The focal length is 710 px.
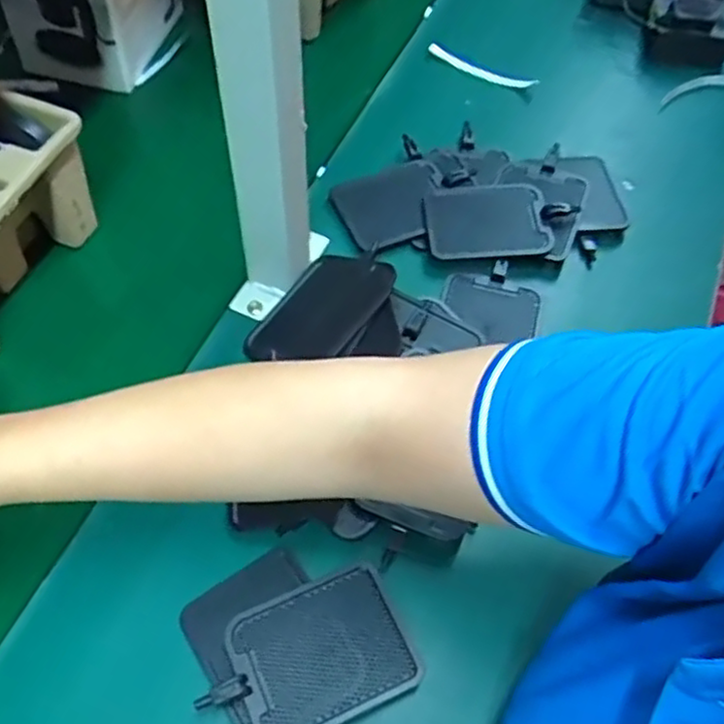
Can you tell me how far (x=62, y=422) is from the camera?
34.9 cm

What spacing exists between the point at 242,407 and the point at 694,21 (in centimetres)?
64.7

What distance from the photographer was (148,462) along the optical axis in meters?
0.34

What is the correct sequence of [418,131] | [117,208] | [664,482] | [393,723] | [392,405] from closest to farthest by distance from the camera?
[664,482] < [392,405] < [393,723] < [418,131] < [117,208]

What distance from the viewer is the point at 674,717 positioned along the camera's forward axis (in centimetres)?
21.1

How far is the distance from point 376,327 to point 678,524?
0.940ft

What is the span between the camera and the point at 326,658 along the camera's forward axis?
41.1 centimetres

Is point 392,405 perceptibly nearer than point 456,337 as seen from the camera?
Yes

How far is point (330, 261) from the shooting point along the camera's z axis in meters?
0.56

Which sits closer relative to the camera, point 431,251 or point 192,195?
point 431,251

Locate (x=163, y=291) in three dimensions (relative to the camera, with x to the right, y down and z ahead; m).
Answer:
(-0.238, -0.084, 0.847)

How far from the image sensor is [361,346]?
0.52 metres

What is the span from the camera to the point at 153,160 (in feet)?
2.55

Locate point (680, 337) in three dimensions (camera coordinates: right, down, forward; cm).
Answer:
(12.7, -1.0, 29.0)

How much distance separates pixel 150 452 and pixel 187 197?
526 millimetres

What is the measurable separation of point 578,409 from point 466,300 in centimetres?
30.3

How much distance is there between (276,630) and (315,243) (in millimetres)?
326

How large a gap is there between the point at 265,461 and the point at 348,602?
14.2cm

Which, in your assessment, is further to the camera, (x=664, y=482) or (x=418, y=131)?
(x=418, y=131)

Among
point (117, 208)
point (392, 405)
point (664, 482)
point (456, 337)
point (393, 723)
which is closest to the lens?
point (664, 482)

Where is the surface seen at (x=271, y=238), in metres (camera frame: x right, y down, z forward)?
(-0.067, -0.091, 0.524)

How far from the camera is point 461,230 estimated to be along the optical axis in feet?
1.94

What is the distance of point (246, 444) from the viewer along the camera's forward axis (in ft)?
1.10
